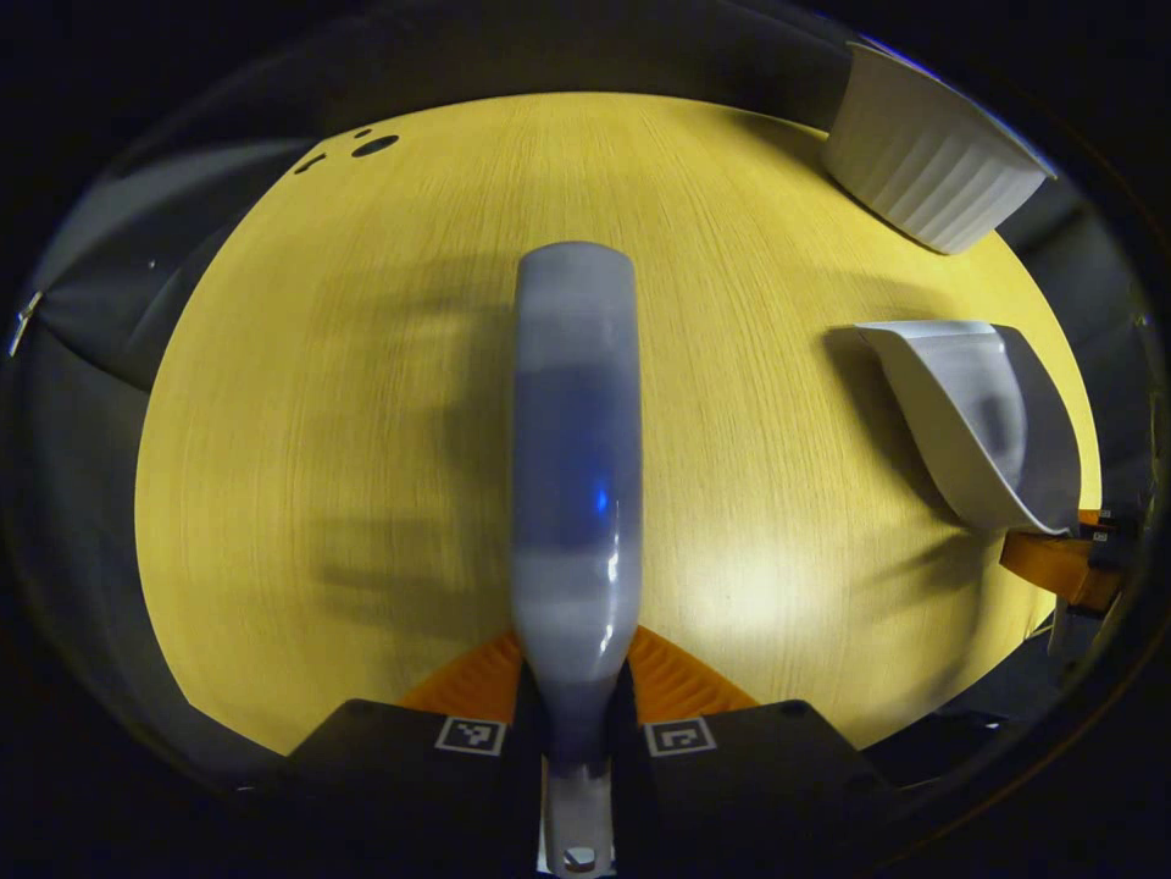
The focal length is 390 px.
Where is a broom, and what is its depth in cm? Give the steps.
Pixel: (576, 452)
Endpoints: (512, 560), (641, 560)
Span in the image = 641 - 512 = 129 px
True span ~ 3.7 cm
Distance = focal length * true span / span in the image = 390 * 3.7 / 129 = 11.2 cm
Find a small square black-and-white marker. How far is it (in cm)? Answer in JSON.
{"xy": [472, 734], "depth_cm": 6.1}
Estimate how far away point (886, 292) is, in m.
0.17
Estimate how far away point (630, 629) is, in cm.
10.6
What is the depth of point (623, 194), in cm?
19.0
